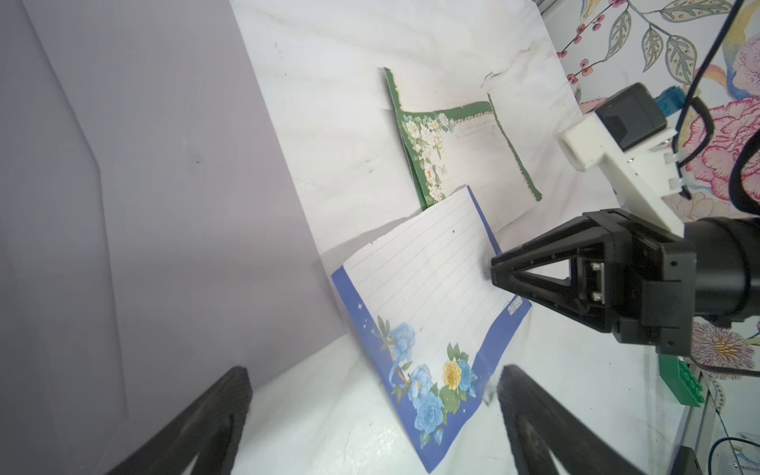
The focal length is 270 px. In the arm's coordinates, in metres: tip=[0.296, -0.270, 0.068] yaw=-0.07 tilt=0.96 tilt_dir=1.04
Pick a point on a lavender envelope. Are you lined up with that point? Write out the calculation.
Lavender envelope: at (143, 185)
Where the gripper would land if it went straight down: (319, 367)
Offset right in the image ~ -0.089 m
Offset up in the image ~ 0.075 m
Image right, in the arm's axes = (cos(yaw), sin(yaw)) = (cos(-0.07), sin(-0.07)) = (0.998, -0.070)
Image up, in the arm's axes = (-sin(yaw), cos(yaw)) = (0.070, 0.998)
Move = offset right * image right + offset up * image up = -0.089 * (0.998, -0.070) + 0.075 * (0.070, 0.998) = (-0.084, 0.081) m
Target = tip + move = (0.296, -0.270) + (-0.084, 0.081) = (0.212, -0.189) m
Distance to move = sqrt((-0.084)**2 + 0.081**2) = 0.117 m
Lined up (within 0.02 m)? 0.117 >= 0.02, so no
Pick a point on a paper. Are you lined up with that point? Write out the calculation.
Paper: at (424, 287)
Where the gripper would land if it went straight down: (319, 367)
Offset right in the image ~ 0.075 m
Offset up in the image ~ 0.045 m
Image right, in the arm's axes = (cos(yaw), sin(yaw)) = (cos(-0.07), sin(-0.07)) = (0.998, -0.070)
Image up, in the arm's axes = (-sin(yaw), cos(yaw)) = (0.070, 0.998)
Move = offset right * image right + offset up * image up = 0.075 * (0.998, -0.070) + 0.045 * (0.070, 0.998) = (0.078, 0.040) m
Target = tip + move = (0.296, -0.270) + (0.078, 0.040) = (0.374, -0.230) m
Distance to move = sqrt(0.078**2 + 0.040**2) = 0.088 m
Lined up (within 0.02 m)? 0.088 >= 0.02, so no
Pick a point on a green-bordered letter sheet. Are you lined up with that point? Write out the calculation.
Green-bordered letter sheet: at (460, 155)
Where the gripper would land if it went straight down: (319, 367)
Offset right in the image ~ 0.130 m
Offset up in the image ~ 0.168 m
Image right, in the arm's axes = (cos(yaw), sin(yaw)) = (cos(-0.07), sin(-0.07)) = (0.998, -0.070)
Image up, in the arm's axes = (-sin(yaw), cos(yaw)) = (0.070, 0.998)
Move = offset right * image right + offset up * image up = 0.130 * (0.998, -0.070) + 0.168 * (0.070, 0.998) = (0.141, 0.159) m
Target = tip + move = (0.296, -0.270) + (0.141, 0.159) = (0.437, -0.111) m
Distance to move = sqrt(0.141**2 + 0.159**2) = 0.213 m
Lined up (within 0.02 m)? 0.213 >= 0.02, so no
